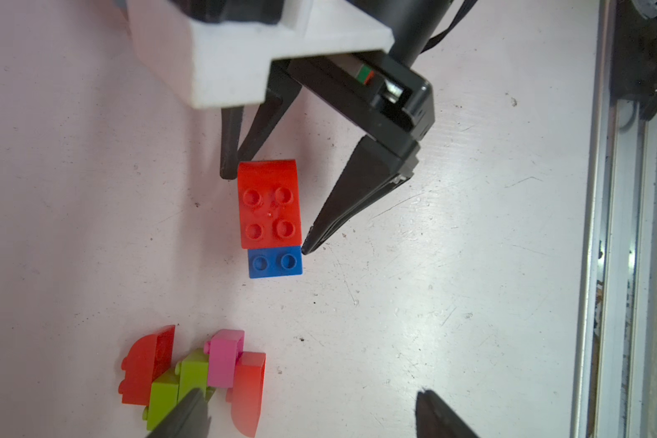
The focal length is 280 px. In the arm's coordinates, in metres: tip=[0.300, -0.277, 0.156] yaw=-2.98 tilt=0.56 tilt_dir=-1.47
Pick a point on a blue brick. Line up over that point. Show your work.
Blue brick: at (274, 265)
Going straight down, the gripper lands at: (300, 326)
Offset right in the picture ≈ -0.018 m
Offset up in the picture ≈ 0.046 m
Picture right, in the arm's axes = (cos(yaw), sin(yaw)) = (cos(-2.98), sin(-2.98)) = (-0.987, -0.161)
Picture up, in the arm's axes = (-sin(yaw), cos(yaw)) = (0.161, -0.987)
Move = offset right * picture right + offset up * picture up = -0.018 * (-0.987, -0.161) + 0.046 * (0.161, -0.987) = (0.025, -0.043) m
Target = tip + move = (0.300, -0.277) + (0.025, -0.043) = (0.325, -0.320) m
Length of the move = sqrt(0.025^2 + (-0.043)^2) = 0.050 m
Already lined up (within 0.02 m)? 0.050 >= 0.02, so no
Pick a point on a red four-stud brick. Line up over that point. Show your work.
Red four-stud brick: at (270, 204)
Going straight down, the gripper lands at: (300, 326)
Offset right in the picture ≈ -0.019 m
Offset up in the picture ≈ 0.080 m
Picture right, in the arm's axes = (cos(yaw), sin(yaw)) = (cos(-2.98), sin(-2.98)) = (-0.987, -0.161)
Picture up, in the arm's axes = (-sin(yaw), cos(yaw)) = (0.161, -0.987)
Move = offset right * picture right + offset up * picture up = -0.019 * (-0.987, -0.161) + 0.080 * (0.161, -0.987) = (0.032, -0.076) m
Target = tip + move = (0.300, -0.277) + (0.032, -0.076) = (0.332, -0.353) m
Length of the move = sqrt(0.032^2 + (-0.076)^2) = 0.082 m
Already lined up (within 0.02 m)? 0.082 >= 0.02, so no
